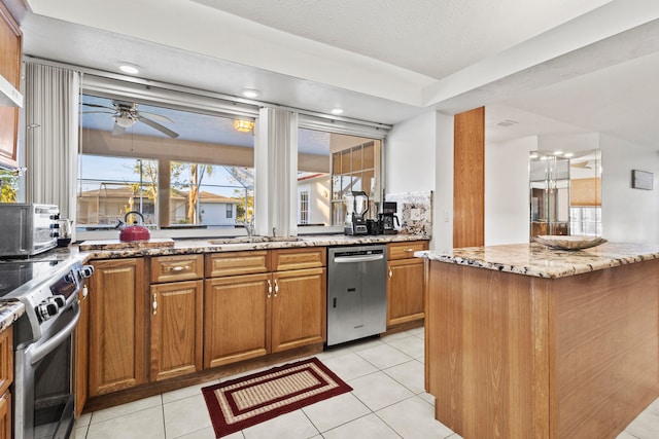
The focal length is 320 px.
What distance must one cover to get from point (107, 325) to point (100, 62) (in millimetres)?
1782

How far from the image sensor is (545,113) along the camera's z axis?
12.7 feet

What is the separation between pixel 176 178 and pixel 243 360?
6.35 feet

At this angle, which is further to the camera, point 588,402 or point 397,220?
point 397,220

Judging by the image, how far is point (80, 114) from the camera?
228cm

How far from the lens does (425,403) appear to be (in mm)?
1958

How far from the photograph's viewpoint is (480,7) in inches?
77.3

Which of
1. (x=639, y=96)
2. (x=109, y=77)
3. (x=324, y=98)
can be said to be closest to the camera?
(x=109, y=77)

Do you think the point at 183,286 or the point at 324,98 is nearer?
the point at 183,286

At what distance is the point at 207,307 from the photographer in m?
2.17

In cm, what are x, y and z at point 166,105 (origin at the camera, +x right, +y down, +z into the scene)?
(-138, -97, 266)

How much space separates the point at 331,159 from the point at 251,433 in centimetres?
321

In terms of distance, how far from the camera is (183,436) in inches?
65.8

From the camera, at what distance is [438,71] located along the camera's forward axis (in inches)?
111

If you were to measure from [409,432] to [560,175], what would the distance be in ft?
16.8

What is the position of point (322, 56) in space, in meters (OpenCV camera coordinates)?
(-0.05, -1.32, 2.54)

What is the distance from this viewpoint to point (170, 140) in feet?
11.2

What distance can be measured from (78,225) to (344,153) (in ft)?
9.37

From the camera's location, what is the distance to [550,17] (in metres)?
2.07

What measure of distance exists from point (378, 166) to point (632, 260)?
2.64 meters

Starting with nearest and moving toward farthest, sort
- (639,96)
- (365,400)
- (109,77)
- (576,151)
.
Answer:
(365,400) → (109,77) → (639,96) → (576,151)

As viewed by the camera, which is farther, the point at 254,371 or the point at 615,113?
the point at 615,113

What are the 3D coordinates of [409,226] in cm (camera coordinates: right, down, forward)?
(89, 8, 351)
